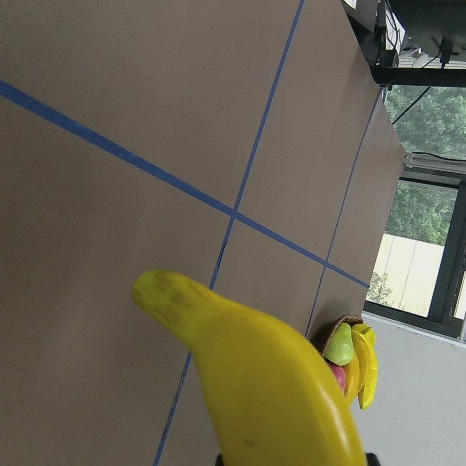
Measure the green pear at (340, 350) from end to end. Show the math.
Actual span ~ 7.8 cm
Edge pixels: (334, 363), (350, 330)
Span in the image = sqrt((350 - 334)**2 + (363 - 330)**2) = 37 px
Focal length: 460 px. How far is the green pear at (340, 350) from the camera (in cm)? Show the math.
Depth = focal length * actual span / span in the image = 460 * 7.8 / 37 = 97.0 cm
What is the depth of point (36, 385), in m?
0.395
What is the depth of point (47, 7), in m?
0.333
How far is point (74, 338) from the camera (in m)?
0.421
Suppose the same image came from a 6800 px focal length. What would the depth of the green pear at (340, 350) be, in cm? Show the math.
Depth = focal length * actual span / span in the image = 6800 * 7.8 / 37 = 1433.5 cm
